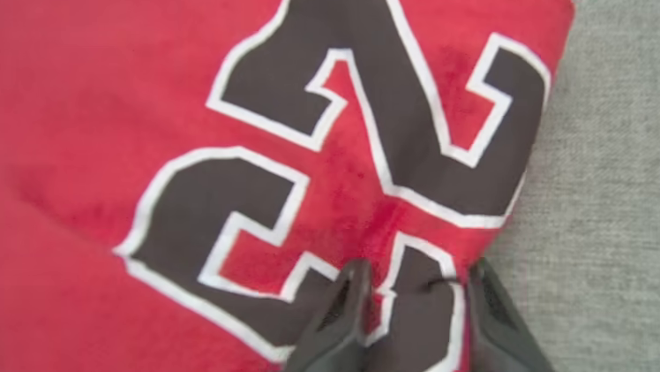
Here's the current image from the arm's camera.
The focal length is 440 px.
The distance of the surface at 373,141 from the surface at 483,138 is about 2 cm.
Comparing the surface at 373,141 and the surface at 171,10, the more distant object is the surface at 171,10.
The depth of the surface at 483,138 is 9 cm.
The surface at 164,322 is at a depth of 9 cm.
Measured point to point, the surface at 164,322 and the surface at 212,223 are 2 cm apart.
The surface at 91,193 lies at roughly 11 cm from the camera.
The photo places the surface at 212,223 at a depth of 9 cm.
